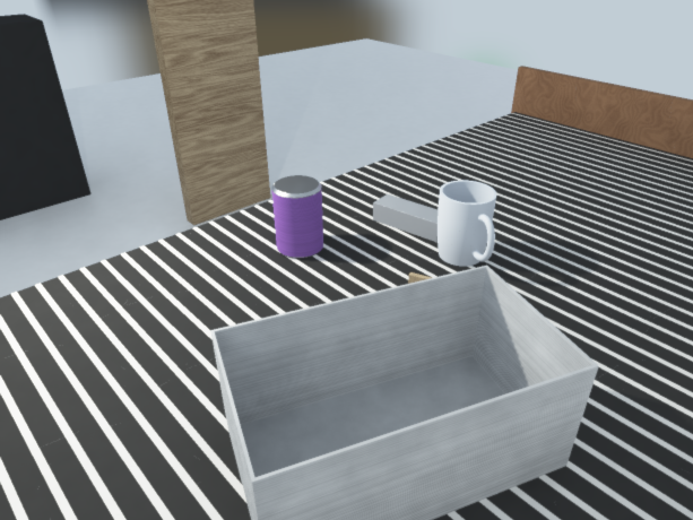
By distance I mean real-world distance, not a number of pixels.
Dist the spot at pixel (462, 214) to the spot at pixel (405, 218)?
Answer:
14.8 cm
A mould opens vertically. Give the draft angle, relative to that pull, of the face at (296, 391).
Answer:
0 degrees
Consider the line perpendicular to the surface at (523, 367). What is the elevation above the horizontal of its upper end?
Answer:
0 degrees
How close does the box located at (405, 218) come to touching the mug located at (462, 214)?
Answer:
1.0 cm
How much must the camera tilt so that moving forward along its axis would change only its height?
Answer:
58 degrees
